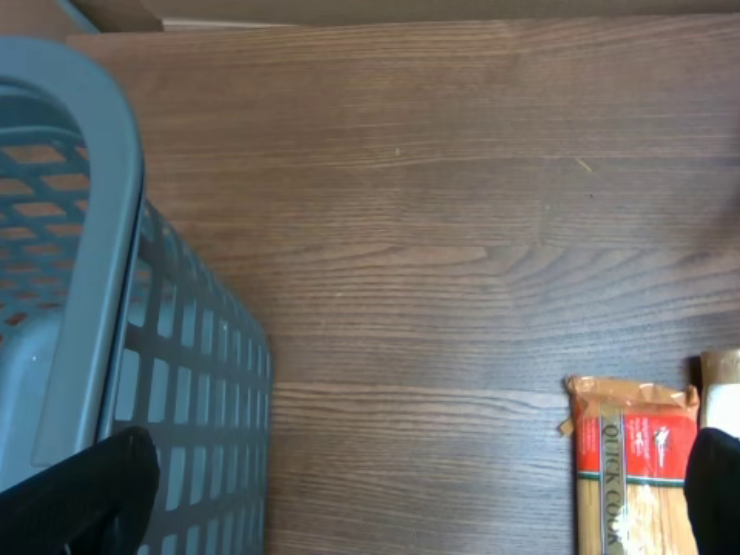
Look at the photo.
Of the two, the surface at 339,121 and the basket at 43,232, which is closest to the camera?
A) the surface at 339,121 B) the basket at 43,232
B
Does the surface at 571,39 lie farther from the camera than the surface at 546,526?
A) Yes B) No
A
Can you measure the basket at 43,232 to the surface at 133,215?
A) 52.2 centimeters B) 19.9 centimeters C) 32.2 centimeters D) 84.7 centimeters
B
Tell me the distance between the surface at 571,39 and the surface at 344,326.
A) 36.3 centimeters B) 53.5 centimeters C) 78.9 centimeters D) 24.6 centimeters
A
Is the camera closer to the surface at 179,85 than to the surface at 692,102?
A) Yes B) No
B
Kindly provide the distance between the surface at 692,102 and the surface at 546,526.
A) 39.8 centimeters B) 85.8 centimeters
A
